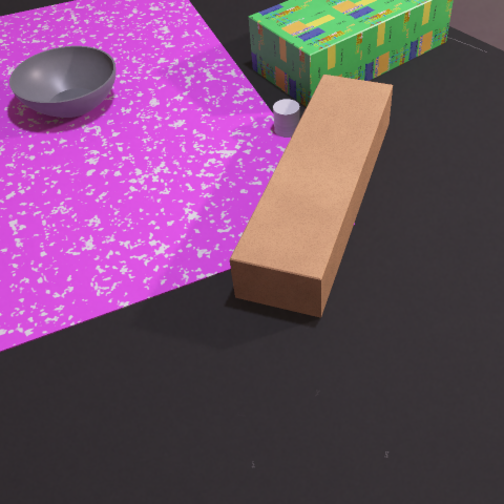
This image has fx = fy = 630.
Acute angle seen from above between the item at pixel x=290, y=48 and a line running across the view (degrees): 36
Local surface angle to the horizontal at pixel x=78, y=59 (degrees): 62
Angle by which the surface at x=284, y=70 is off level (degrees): 90
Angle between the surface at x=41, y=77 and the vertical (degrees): 38
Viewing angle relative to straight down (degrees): 42
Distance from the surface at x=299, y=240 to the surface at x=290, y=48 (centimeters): 22.7
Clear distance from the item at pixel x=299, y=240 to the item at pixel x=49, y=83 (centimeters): 18.5
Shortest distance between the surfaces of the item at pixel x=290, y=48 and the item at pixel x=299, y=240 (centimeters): 1.1
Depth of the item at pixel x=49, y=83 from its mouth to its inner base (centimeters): 3.1
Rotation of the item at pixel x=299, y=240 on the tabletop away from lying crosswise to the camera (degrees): 70
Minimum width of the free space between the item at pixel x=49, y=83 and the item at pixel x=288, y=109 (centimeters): 15.0
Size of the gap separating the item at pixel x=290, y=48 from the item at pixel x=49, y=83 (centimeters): 13.0
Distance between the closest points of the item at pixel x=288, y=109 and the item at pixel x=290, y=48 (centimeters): 2.5
